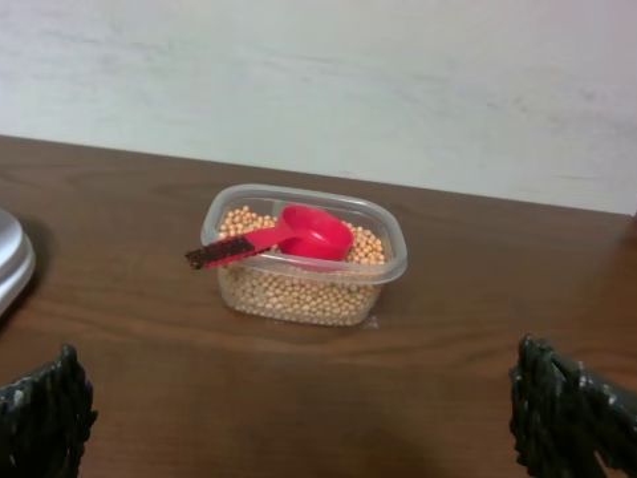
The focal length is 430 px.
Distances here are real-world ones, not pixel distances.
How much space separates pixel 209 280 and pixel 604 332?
1.204 ft

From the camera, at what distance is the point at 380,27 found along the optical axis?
0.524 metres

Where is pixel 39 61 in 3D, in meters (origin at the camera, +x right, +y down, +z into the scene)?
(-0.347, -0.221, 0.509)

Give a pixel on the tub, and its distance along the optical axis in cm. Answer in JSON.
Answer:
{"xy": [303, 256], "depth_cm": 30.2}

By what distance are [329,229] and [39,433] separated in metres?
0.293

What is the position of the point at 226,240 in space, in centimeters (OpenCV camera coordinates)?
(-6.1, 0.1, 28.1)

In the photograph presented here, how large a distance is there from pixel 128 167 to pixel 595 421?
564 millimetres

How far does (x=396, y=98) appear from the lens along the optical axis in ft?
1.871

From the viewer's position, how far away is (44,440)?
7.9 cm

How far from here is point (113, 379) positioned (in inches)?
10.84

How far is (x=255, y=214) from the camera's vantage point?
376mm

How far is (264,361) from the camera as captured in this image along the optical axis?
12.20 inches

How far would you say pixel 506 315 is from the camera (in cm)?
40.8

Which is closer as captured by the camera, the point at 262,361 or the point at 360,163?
the point at 262,361

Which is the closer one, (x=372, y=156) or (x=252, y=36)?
(x=252, y=36)

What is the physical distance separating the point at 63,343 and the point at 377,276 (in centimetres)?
22.7

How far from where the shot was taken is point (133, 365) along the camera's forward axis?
11.27 inches
